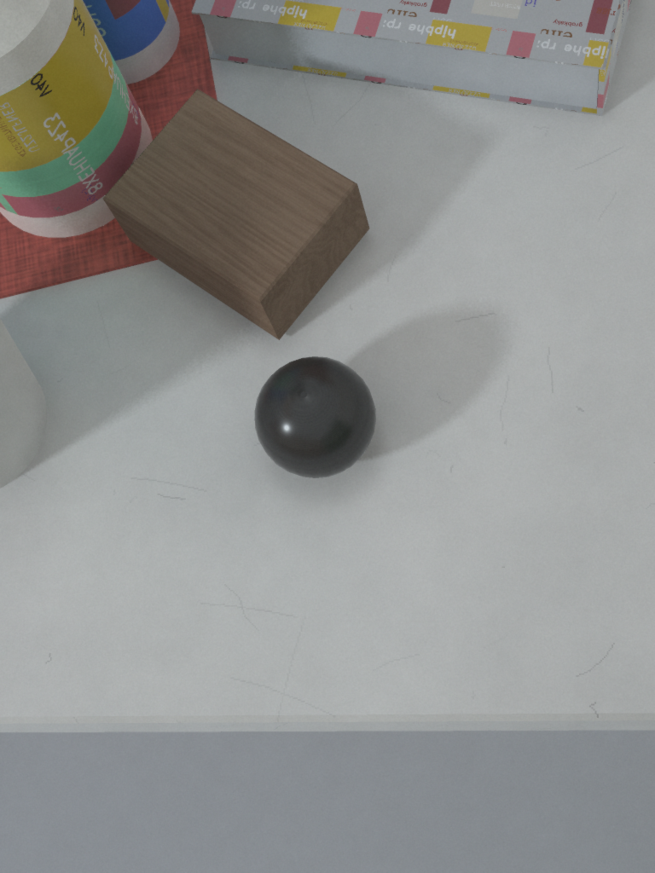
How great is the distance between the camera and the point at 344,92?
0.473 meters

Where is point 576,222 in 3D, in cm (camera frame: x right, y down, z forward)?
(8.7, -7.5, 43.8)

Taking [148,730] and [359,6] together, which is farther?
[359,6]

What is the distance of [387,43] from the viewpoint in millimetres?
450

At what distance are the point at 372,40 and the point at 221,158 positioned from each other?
7.3 cm

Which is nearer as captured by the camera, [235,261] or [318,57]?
[235,261]

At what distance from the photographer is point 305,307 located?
0.441 meters

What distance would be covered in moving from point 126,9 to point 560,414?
216 millimetres

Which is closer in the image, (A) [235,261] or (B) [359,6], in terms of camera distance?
(A) [235,261]

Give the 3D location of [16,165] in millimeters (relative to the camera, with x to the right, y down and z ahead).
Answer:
(-106, -92, 424)

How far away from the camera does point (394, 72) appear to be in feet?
1.529

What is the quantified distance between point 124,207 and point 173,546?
11.8 cm

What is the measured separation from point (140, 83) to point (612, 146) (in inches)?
7.24

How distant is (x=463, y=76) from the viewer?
45.6 centimetres

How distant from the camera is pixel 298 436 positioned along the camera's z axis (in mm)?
390

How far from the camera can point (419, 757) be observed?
1.056m

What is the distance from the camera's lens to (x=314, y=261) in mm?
426
